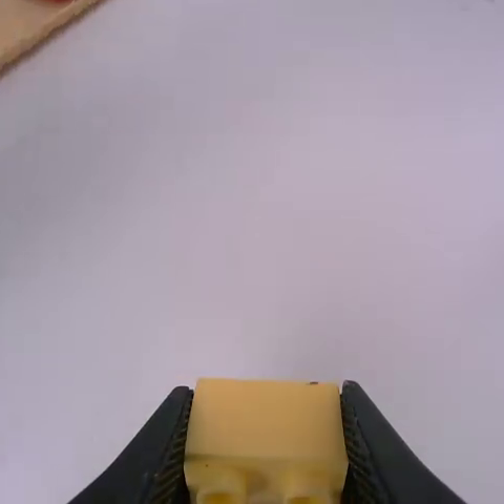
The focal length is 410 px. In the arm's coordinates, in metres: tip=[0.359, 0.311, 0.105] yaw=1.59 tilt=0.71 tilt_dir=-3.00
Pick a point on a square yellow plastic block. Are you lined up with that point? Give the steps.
Square yellow plastic block: pixel (265, 440)
Spot straight below the gripper: (263, 407)
Error right in the image ~ 0.002 m
Error up in the image ~ -0.004 m
Image right, in the arm's axes = (cos(yaw), sin(yaw)) = (cos(1.59), sin(1.59)) = (-0.019, 1.000)
Image up, in the arm's axes = (-sin(yaw), cos(yaw)) = (-1.000, -0.019)
Move = error right * image right + error up * image up = 0.002 * (-0.019, 1.000) + (-0.004) * (-1.000, -0.019) = (0.004, 0.002) m
Goal = tip + move = (0.359, 0.311) + (0.004, 0.002) = (0.363, 0.313) m
Length of the move = sqrt(0.004**2 + 0.002**2) = 0.004 m
Lined up (within 0.02 m)? 0.004 < 0.02, so yes
